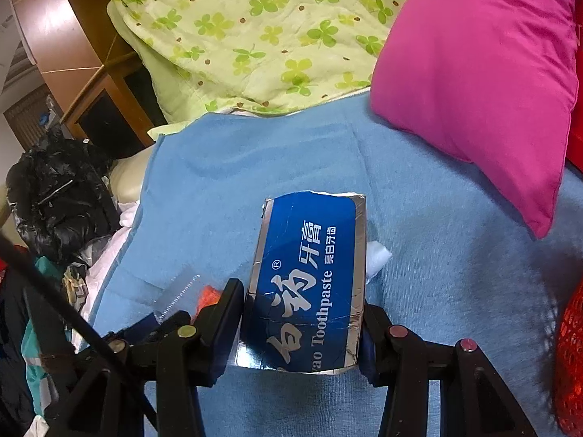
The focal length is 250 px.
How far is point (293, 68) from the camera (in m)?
0.615
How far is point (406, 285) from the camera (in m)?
0.186
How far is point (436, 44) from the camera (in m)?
0.188
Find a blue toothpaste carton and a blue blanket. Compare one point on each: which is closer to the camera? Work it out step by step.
Blue toothpaste carton: at (304, 304), depth ~ 9.9 cm
Blue blanket: at (467, 269), depth ~ 17.0 cm
Depths: 9.9 < 17.0
Answer: blue toothpaste carton
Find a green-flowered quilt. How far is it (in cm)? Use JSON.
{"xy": [268, 24], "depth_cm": 61.8}
